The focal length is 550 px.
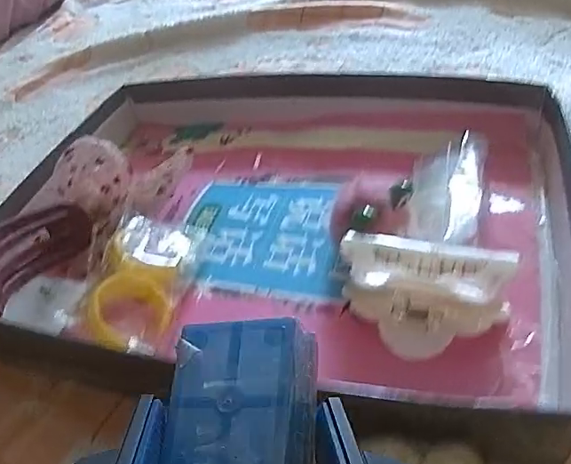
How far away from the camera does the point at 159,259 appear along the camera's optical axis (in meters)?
0.251

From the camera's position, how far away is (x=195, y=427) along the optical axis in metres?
0.112

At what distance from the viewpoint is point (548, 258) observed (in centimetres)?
24.1

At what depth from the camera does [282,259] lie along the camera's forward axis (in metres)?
0.266

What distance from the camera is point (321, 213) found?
0.941 ft

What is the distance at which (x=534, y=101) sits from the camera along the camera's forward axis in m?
0.303

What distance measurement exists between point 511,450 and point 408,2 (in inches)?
18.96

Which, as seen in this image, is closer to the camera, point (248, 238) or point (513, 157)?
point (248, 238)

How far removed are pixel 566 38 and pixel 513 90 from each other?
0.195 metres

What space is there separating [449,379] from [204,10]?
568mm

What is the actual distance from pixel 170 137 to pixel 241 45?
0.170m

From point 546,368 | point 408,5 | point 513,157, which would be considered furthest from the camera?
point 408,5

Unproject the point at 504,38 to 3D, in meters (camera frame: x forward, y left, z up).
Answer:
(0.443, -0.199, 0.175)

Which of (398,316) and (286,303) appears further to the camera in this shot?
(286,303)

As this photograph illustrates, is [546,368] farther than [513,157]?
No

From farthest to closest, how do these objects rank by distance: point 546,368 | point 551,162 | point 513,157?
point 513,157
point 551,162
point 546,368

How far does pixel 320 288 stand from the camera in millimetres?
249

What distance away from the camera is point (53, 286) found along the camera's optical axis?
25.5cm

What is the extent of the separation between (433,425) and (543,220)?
0.151 m

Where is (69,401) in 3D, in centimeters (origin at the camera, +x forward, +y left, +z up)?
(22.1, 9.6, -7.5)

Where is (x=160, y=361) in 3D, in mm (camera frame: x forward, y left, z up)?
(184, 44, -45)

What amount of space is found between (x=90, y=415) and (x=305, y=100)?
0.790 feet

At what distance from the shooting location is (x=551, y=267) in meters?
0.237
